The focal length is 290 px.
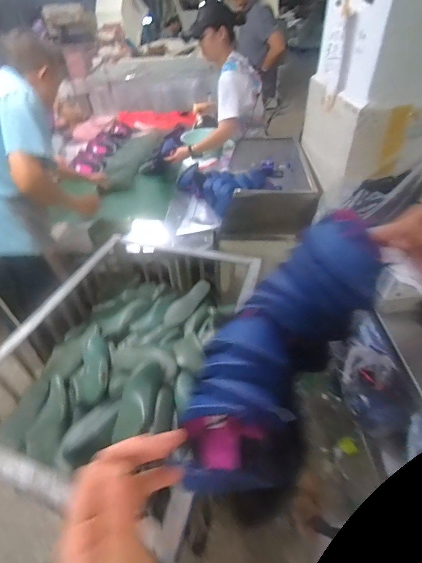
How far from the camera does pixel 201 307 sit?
1.094 m

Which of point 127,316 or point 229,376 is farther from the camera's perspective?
point 127,316

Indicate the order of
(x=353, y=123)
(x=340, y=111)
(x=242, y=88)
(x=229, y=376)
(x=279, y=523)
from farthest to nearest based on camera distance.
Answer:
(x=242, y=88) → (x=279, y=523) → (x=340, y=111) → (x=353, y=123) → (x=229, y=376)

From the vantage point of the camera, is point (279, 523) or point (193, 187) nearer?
point (279, 523)

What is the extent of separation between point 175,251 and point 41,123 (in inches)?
23.08

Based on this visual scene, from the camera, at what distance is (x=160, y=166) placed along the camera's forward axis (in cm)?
197.4

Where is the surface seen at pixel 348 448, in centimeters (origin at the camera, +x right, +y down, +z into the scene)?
(61.0, 74.2, 129.7)

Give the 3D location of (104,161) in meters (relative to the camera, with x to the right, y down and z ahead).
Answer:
(-0.812, -0.919, 2.236)

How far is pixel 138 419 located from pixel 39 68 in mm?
1174

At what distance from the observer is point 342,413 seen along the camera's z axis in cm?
138.7

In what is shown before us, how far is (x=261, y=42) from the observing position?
2.227 m

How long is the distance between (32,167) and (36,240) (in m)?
0.243

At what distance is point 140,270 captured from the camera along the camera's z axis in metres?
1.242

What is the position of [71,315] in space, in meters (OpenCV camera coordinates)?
(-0.486, 0.120, 1.019)

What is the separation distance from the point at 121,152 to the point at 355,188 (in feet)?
6.249

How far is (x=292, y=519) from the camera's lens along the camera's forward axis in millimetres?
1132

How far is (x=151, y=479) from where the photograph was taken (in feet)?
0.735

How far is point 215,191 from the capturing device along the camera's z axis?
133.0cm

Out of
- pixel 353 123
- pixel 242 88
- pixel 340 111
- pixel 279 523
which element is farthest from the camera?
pixel 242 88

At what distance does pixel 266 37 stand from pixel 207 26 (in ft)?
3.151

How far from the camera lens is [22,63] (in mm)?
963

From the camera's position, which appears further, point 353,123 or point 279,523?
point 279,523

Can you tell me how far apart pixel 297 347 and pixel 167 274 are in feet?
2.845
